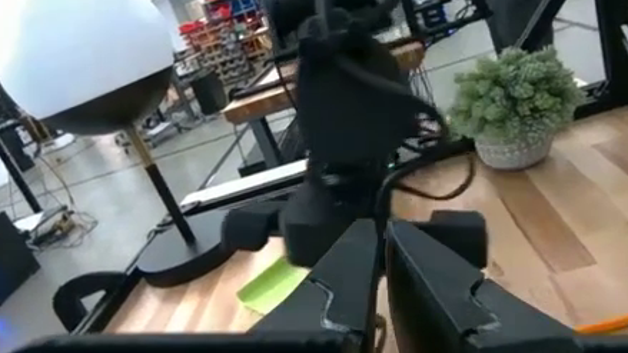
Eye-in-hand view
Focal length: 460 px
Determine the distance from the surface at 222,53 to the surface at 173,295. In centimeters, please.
around 512.8 centimeters
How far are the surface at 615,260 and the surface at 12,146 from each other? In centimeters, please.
around 490.4 centimeters
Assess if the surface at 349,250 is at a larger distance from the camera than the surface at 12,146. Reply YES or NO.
NO
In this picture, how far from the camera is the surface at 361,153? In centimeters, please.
around 25.5 centimeters
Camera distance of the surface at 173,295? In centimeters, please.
around 61.3 centimeters
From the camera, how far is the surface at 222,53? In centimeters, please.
around 541.2 centimeters
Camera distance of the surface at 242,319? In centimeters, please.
around 51.0 centimeters
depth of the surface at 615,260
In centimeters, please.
around 37.9 centimeters
